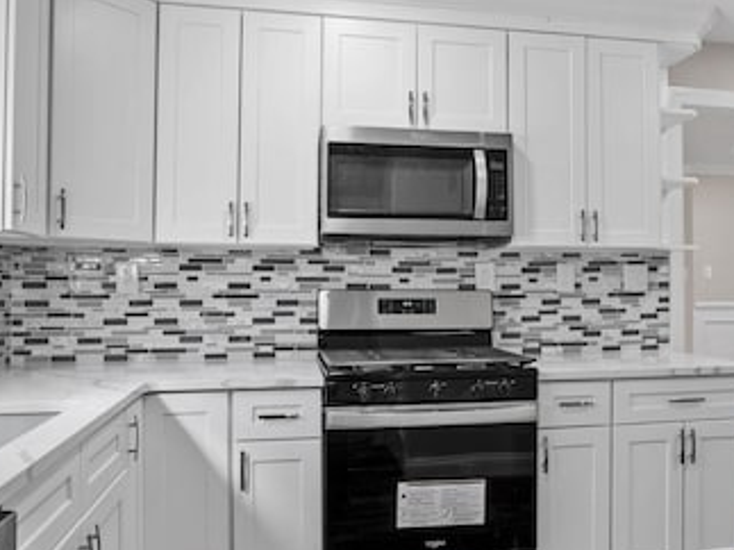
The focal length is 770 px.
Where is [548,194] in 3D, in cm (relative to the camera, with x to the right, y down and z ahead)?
(75, -33, 314)

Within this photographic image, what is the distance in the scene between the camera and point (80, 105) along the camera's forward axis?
2.73 meters

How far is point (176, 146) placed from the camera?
2.93 m

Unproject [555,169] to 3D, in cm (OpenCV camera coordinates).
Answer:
(78, -44, 315)

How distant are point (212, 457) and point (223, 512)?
0.19 metres

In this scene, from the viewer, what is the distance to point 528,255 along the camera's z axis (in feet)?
11.1

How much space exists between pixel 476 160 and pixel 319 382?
3.45ft

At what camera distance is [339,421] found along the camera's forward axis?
2.61 m

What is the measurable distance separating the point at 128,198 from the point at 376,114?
0.97 metres

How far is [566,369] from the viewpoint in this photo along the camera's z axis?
2.85m

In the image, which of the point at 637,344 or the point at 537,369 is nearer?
the point at 537,369

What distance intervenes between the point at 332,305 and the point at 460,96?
989mm

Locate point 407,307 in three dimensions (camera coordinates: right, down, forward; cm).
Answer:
(18, 14, 322)

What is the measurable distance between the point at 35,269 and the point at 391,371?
1.49 m

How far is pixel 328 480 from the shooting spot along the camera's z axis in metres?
2.61

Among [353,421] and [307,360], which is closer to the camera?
[353,421]

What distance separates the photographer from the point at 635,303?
349 cm

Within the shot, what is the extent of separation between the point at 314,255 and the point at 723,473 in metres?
1.86

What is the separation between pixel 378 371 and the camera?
2.62 meters

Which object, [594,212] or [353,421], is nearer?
[353,421]

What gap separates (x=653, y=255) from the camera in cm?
349
